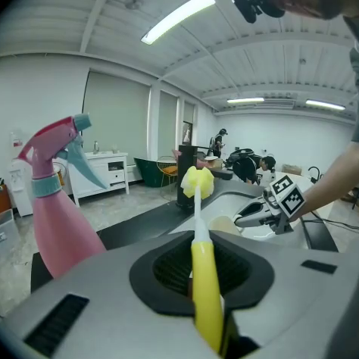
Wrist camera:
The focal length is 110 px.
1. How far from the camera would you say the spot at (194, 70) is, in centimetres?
Depth: 212.7 cm.
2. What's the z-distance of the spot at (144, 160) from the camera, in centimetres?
225.8 cm, roughly.
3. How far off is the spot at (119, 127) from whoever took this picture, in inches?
Depth: 93.9 in.
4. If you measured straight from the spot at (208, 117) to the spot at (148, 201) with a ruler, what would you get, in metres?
Around 4.187 m, point to point.
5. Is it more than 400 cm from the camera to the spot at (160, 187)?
No.
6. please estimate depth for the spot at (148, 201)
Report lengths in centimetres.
About 202.8 cm from the camera.
